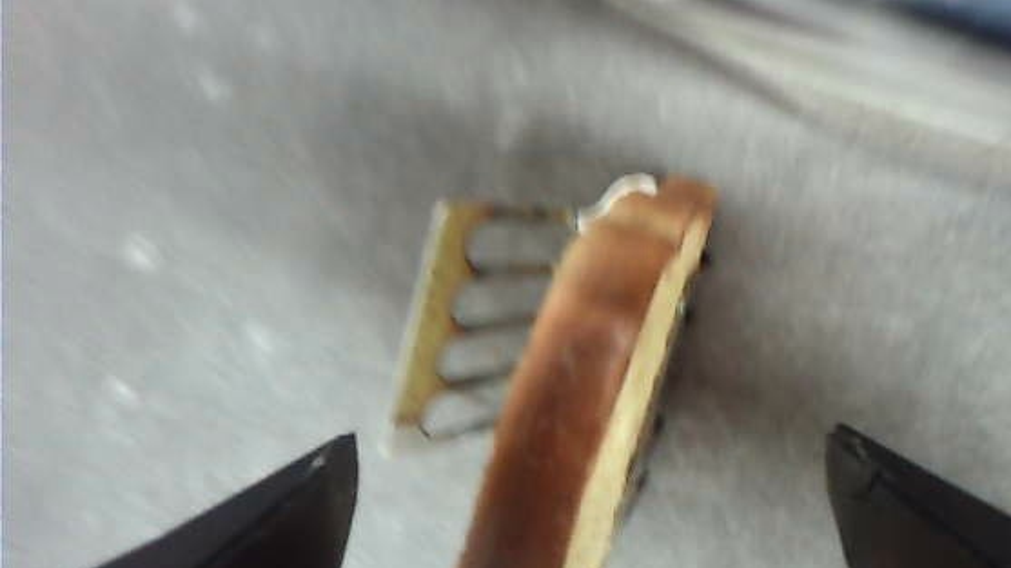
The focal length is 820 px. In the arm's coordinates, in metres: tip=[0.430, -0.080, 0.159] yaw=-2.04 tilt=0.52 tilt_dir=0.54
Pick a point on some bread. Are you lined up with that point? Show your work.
Bread: at (572, 452)
Where the gripper would land: (603, 450)
Offset right in the picture ≈ -0.004 m
Offset up in the picture ≈ 0.000 m
Picture right, in the arm's axes = (cos(yaw), sin(yaw)) = (cos(-2.04), sin(-2.04)) = (-0.452, -0.892)
Picture up, in the arm's axes = (-sin(yaw), cos(yaw)) = (0.892, -0.452)
Move = offset right × picture right + offset up × picture up = -0.004 × (-0.452, -0.892) + 0.000 × (0.892, -0.452) = (0.002, 0.004) m
Goal = tip + move = (0.430, -0.080) + (0.002, 0.004) = (0.432, -0.076) m
Distance to move = √(0.002² + 0.004²) = 0.004 m
Lined up (within 0.02 m)? 0.004 < 0.02, so yes
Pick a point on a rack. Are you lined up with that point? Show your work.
Rack: at (476, 329)
Where the gripper would land: (603, 450)
Offset right in the picture ≈ -0.107 m
Offset up in the picture ≈ -0.001 m
Picture right, in the arm's axes = (cos(yaw), sin(yaw)) = (cos(-2.04), sin(-2.04)) = (-0.452, -0.892)
Picture up, in the arm's axes = (-sin(yaw), cos(yaw)) = (0.892, -0.452)
Move = offset right × picture right + offset up × picture up = -0.107 × (-0.452, -0.892) + (-0.001) × (0.892, -0.452) = (0.047, 0.096) m
Goal = tip + move = (0.430, -0.080) + (0.047, 0.096) = (0.477, 0.016) m
Distance to move = √(0.047² + 0.096²) = 0.107 m
Lined up (within 0.02 m)? 0.107 ≥ 0.02, so no
